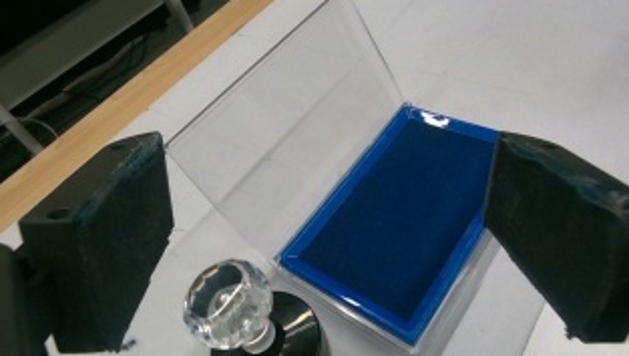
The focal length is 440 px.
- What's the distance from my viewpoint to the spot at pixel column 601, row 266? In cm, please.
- about 7.3 centimeters
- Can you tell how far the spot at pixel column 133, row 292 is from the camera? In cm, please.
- about 8.4 centimeters
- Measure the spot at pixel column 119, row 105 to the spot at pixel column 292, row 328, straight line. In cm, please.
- about 34.2 centimeters
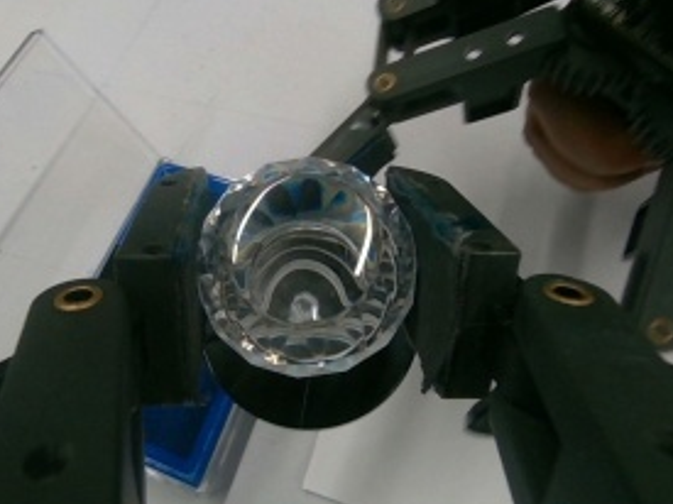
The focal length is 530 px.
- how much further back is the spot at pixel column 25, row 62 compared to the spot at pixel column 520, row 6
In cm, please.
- about 2.8 centimeters
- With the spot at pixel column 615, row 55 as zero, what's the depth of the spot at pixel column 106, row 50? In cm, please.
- about 18.4 centimeters
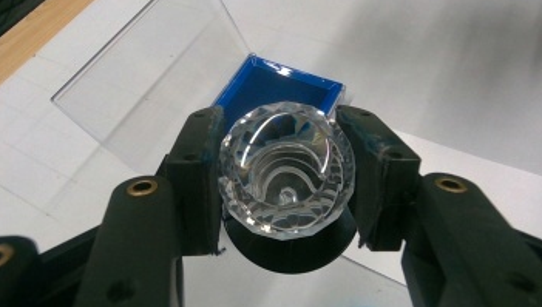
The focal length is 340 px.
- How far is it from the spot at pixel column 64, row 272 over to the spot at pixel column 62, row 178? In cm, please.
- about 22.7 centimeters
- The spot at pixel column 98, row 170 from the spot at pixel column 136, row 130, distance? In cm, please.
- about 4.4 centimeters
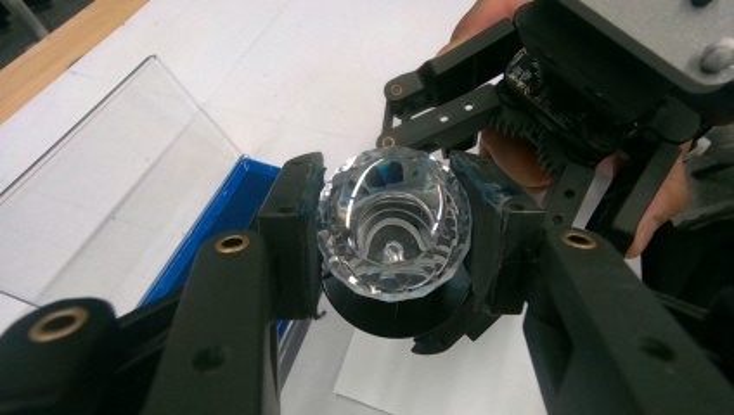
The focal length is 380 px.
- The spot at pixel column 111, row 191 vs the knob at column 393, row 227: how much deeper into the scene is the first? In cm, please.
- about 14.9 centimeters
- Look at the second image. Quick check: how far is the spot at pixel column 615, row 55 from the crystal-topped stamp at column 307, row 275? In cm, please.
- about 9.9 centimeters
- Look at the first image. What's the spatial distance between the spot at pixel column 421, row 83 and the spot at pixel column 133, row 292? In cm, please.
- about 27.7 centimeters
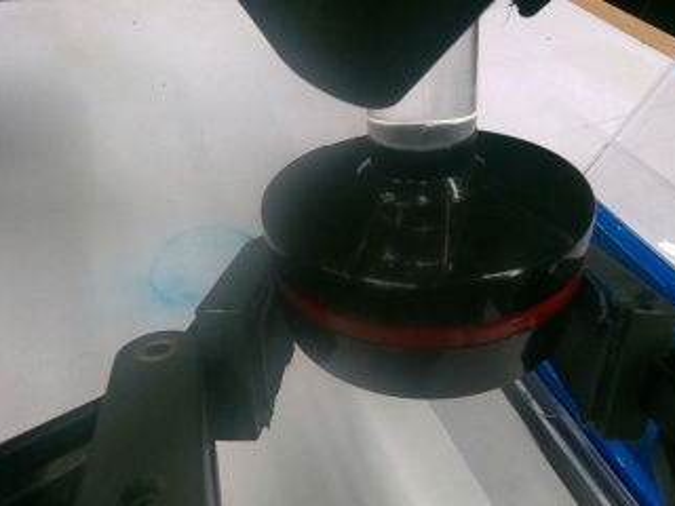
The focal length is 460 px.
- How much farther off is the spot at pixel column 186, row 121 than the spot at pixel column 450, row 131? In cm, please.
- about 19.5 centimeters
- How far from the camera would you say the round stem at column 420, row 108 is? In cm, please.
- about 6.6 centimeters
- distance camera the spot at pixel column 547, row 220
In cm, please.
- about 6.9 centimeters
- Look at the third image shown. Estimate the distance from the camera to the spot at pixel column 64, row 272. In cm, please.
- about 6.7 centimeters
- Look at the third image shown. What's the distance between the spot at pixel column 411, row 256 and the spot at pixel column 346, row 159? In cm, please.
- about 3.1 centimeters
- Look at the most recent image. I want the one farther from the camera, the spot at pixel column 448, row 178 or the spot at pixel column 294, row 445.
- the spot at pixel column 294, row 445
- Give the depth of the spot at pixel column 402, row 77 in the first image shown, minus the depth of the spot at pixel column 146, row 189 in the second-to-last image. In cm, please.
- 5.6 centimeters
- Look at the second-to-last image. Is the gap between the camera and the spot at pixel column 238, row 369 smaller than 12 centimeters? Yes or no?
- yes
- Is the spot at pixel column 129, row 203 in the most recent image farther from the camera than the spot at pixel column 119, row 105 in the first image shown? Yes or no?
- no
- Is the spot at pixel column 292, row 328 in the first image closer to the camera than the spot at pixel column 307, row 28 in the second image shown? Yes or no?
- yes
